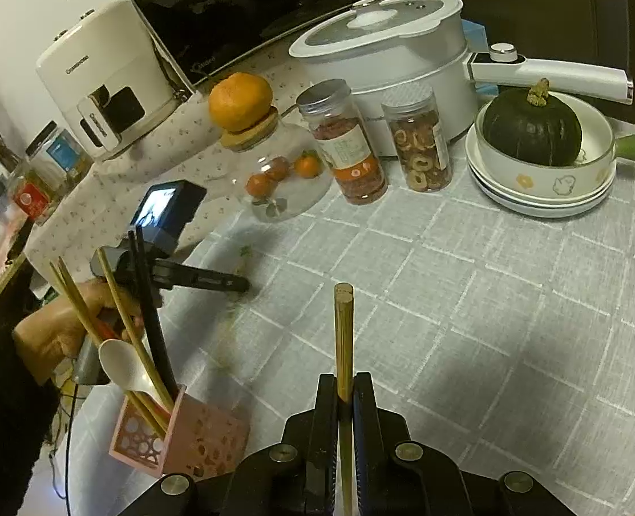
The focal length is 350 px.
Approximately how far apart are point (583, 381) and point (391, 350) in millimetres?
169

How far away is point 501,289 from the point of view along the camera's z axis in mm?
282

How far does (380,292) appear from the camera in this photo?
1.101ft

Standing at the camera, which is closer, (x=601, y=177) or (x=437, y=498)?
(x=437, y=498)

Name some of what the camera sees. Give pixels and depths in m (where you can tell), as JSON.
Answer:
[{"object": "white spoon", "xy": [122, 358], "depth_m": 0.232}, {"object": "single bamboo chopstick", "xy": [343, 333]}, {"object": "pink utensil holder", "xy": [185, 441], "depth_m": 0.230}, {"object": "green squash", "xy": [533, 130], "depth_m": 0.255}, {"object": "white pot", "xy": [385, 41], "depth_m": 0.312}]

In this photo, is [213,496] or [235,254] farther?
[235,254]

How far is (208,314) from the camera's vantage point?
0.421 metres

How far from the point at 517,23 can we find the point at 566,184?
20.56 inches

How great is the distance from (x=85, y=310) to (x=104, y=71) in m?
0.510

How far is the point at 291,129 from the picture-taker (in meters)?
0.431

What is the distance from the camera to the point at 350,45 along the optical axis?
32.3 centimetres

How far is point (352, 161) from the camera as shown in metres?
0.377

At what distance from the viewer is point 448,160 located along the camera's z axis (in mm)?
372

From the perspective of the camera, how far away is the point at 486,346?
25.8 cm

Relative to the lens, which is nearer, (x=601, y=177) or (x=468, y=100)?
(x=601, y=177)

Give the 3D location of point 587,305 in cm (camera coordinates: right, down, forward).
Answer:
(23.0, 3.5, 23.4)

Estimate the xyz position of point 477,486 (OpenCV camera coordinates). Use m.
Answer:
(0.036, 0.052, 0.061)

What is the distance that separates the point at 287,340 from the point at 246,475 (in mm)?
281
